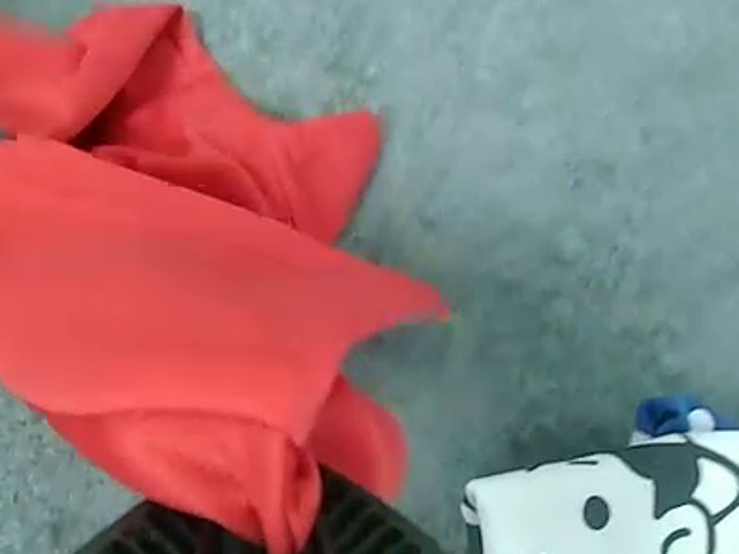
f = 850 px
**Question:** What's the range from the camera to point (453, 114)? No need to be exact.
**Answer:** Its depth is about 36 centimetres.

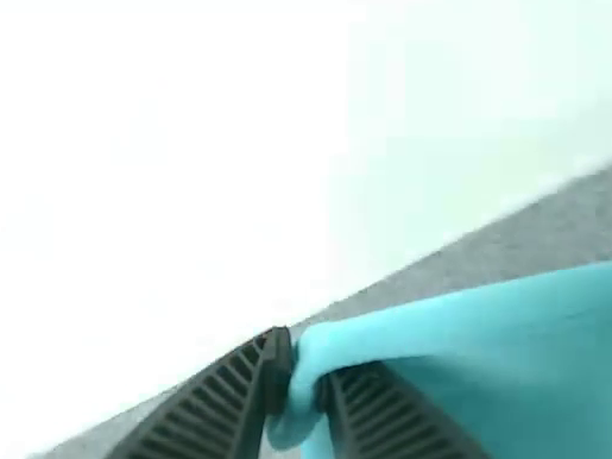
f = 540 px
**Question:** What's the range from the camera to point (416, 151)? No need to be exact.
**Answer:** Its depth is about 39 centimetres.

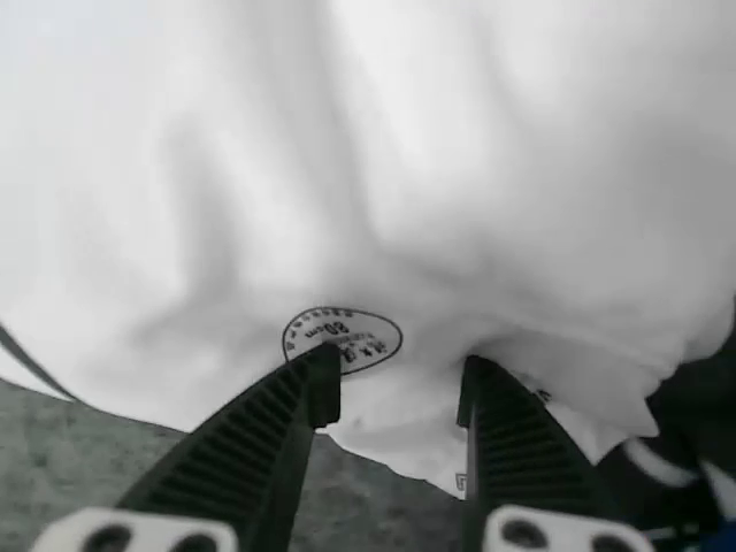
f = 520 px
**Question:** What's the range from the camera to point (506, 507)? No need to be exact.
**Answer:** Its depth is about 8 centimetres.

